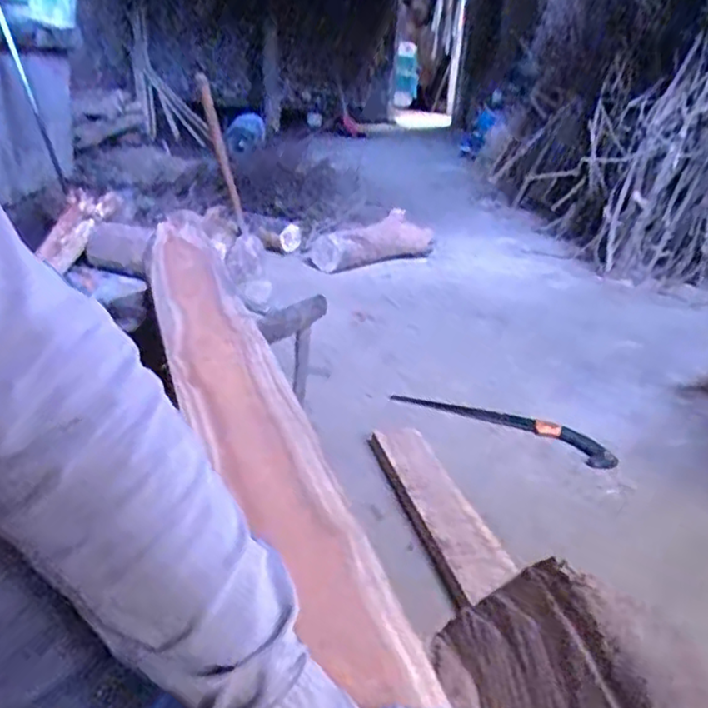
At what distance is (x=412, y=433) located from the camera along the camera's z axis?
1424mm

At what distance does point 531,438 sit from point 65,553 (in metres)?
1.28

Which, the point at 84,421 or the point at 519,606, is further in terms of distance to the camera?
the point at 519,606

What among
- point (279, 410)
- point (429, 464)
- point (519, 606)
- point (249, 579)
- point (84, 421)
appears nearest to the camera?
point (84, 421)

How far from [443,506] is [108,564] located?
0.92 m

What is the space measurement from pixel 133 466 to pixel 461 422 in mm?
1275

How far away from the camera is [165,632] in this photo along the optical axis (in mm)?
338

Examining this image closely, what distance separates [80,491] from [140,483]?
2.9 centimetres

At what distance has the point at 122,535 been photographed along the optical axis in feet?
1.09

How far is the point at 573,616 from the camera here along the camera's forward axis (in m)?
0.55

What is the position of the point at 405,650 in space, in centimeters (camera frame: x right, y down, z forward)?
(3.7, 21.5, 47.1)

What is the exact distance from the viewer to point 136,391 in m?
0.34

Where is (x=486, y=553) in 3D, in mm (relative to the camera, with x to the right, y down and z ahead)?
(223, 334, 1088)

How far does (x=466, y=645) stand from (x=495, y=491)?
33.19 inches

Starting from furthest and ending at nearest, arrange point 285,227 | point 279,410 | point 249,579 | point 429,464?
point 285,227 > point 429,464 > point 279,410 > point 249,579

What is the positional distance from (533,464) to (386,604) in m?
1.00

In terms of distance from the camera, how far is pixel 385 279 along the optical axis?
247.8 cm

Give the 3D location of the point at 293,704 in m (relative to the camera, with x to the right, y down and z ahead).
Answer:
(-0.031, 0.180, 0.333)

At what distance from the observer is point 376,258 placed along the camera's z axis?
2553mm

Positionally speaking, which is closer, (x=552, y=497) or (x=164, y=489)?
(x=164, y=489)

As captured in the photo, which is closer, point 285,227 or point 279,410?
point 279,410

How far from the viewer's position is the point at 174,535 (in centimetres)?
33.4

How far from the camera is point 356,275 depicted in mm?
2513
